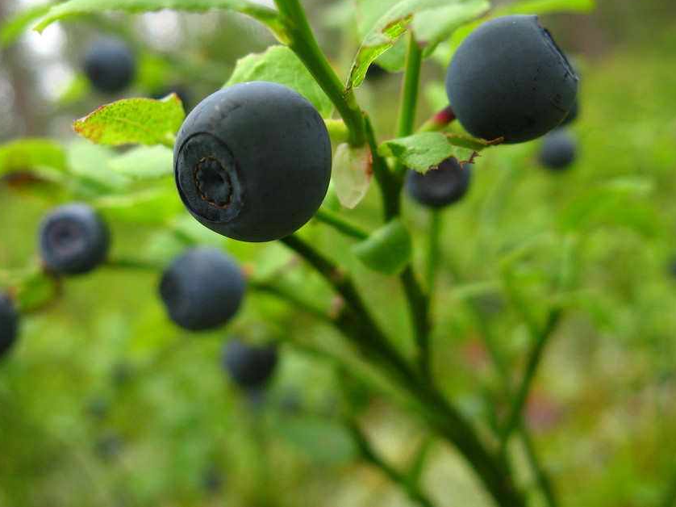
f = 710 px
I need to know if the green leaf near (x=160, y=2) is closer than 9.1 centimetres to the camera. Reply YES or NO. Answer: YES
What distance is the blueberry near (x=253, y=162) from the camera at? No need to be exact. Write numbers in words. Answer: Four centimetres
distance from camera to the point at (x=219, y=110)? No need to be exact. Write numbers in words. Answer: Four centimetres
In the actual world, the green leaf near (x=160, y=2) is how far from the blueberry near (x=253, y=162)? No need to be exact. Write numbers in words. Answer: One centimetre
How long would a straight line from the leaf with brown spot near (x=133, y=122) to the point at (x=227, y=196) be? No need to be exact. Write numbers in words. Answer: One centimetre
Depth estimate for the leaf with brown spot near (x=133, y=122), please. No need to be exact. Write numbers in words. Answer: Five centimetres
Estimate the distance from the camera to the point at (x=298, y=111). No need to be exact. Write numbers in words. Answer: Four centimetres
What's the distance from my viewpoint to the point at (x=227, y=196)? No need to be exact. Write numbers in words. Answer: Four centimetres
